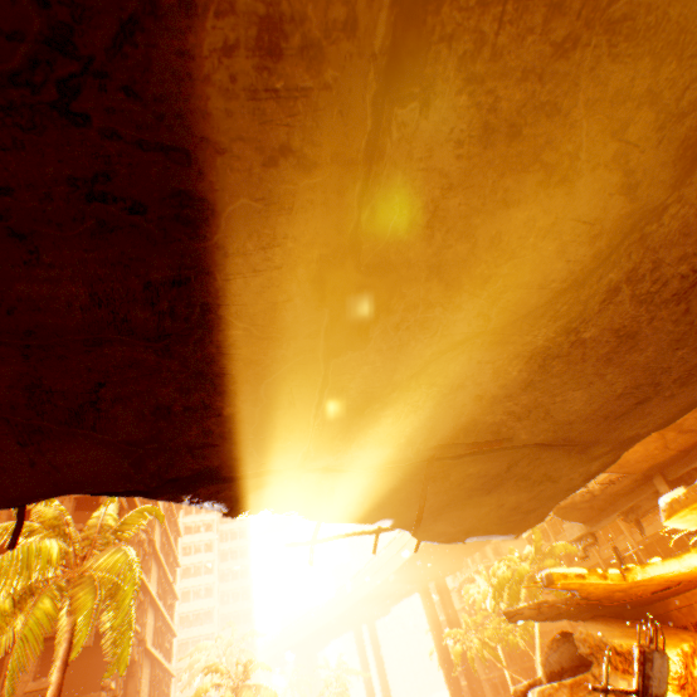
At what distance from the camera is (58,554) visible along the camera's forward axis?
37.8 ft

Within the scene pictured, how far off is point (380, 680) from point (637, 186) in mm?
84246

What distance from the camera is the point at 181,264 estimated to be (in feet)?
3.50

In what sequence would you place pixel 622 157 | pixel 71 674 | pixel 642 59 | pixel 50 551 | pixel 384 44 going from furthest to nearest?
pixel 71 674
pixel 50 551
pixel 622 157
pixel 642 59
pixel 384 44

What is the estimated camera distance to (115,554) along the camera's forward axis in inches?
472

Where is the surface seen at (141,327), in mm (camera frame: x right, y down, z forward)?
(-606, -59, 1179)

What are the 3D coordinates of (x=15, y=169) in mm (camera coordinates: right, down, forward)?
(-689, -369, 846)

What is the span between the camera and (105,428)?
1.48m

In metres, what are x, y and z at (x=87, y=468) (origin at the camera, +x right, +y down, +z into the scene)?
(-1.06, 0.49, 1.61)

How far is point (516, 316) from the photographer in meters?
1.49

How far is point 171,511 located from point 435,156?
1751 inches

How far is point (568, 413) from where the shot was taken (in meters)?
2.12

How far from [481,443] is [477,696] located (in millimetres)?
61940

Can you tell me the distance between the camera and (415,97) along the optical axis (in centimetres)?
92

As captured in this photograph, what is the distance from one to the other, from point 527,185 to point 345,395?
960 mm

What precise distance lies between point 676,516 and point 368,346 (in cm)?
886

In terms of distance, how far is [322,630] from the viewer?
252ft

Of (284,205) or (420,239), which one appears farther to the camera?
(420,239)

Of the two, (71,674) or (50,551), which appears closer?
(50,551)

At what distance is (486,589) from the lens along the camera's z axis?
50682 millimetres

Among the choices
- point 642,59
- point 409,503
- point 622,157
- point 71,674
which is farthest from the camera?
point 71,674

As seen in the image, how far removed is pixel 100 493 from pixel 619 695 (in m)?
14.1
